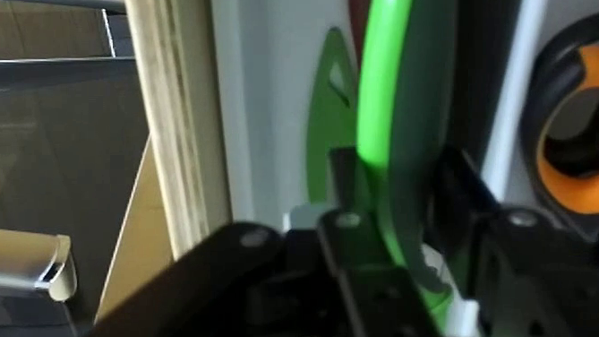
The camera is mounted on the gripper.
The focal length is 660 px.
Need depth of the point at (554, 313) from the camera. About 3.8 inches from the camera.
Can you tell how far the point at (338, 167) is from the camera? Approximately 6.2 inches.
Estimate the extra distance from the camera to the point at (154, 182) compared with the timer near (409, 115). I don't see any timer in this image.
